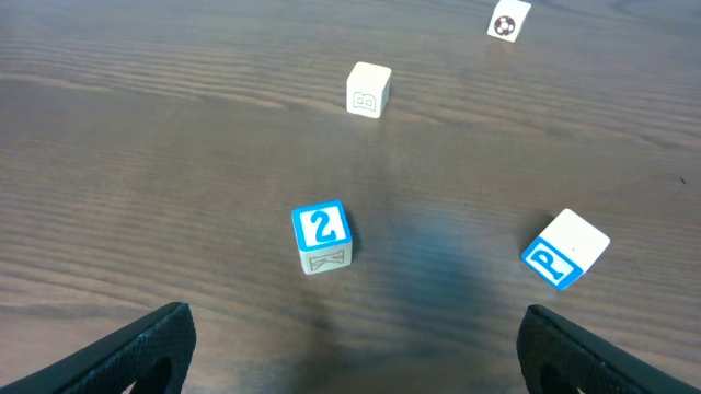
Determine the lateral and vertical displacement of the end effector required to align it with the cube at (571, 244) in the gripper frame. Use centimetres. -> 12.4 to the right / 4.0 down
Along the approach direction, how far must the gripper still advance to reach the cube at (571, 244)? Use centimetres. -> 9.8
